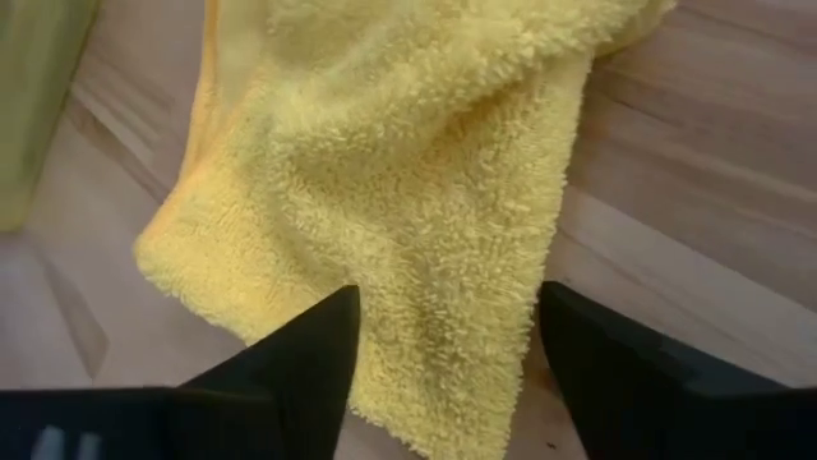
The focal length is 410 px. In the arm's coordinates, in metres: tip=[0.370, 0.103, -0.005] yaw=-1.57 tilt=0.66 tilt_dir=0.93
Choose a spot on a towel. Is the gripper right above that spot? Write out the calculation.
Towel: pixel (409, 192)
Where the gripper would land: (455, 301)
Offset right in the picture ≈ -0.011 m
Offset up in the picture ≈ 0.029 m
Picture right, in the arm's axes = (cos(yaw), sin(yaw)) = (cos(-1.57), sin(-1.57)) = (0.001, -1.000)
Picture up, in the arm's axes = (-sin(yaw), cos(yaw)) = (1.000, 0.001)
Move = offset right × picture right + offset up × picture up = -0.011 × (0.001, -1.000) + 0.029 × (1.000, 0.001) = (0.029, 0.011) m
Goal = tip + move = (0.370, 0.103) + (0.029, 0.011) = (0.399, 0.114) m
Distance to move = √(0.029² + 0.011²) = 0.031 m
Lined up (within 0.02 m)? 0.031 ≥ 0.02, so no
